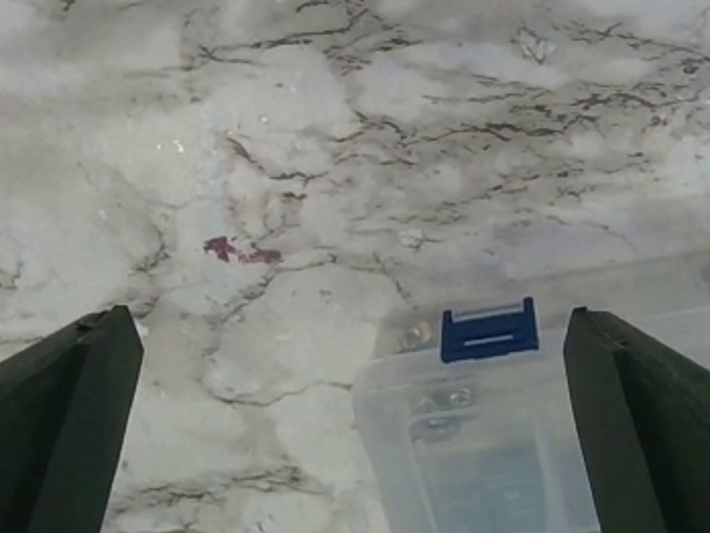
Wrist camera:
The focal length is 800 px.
Question: What's the camera's distance to the spot at pixel (49, 452), in centimetres? Reply in plain English.
Answer: Along the camera's viewing axis, the spot at pixel (49, 452) is 11.3 centimeters out.

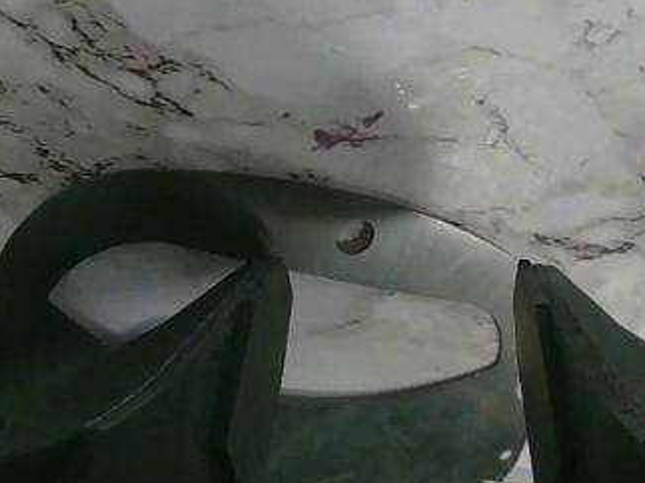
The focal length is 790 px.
Question: What's the camera's distance to the spot at pixel (120, 18), in centimetres? Reply in plain English.
Answer: Along the camera's viewing axis, the spot at pixel (120, 18) is 13.3 centimeters out.

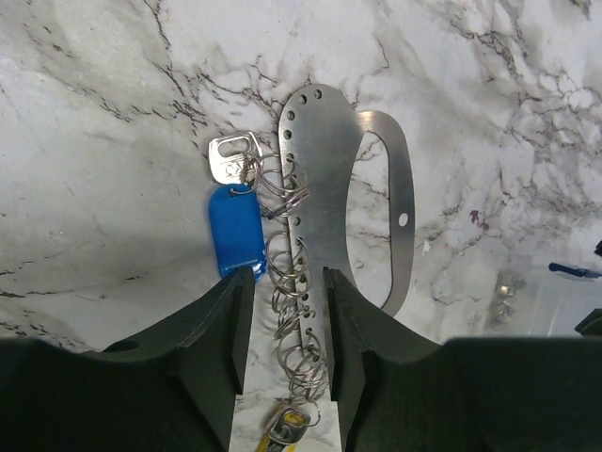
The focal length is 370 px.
Question: What's the camera's distance to the spot at pixel (201, 129), in centimetres? Reply in plain English.
Answer: Along the camera's viewing axis, the spot at pixel (201, 129) is 15.0 centimeters out.

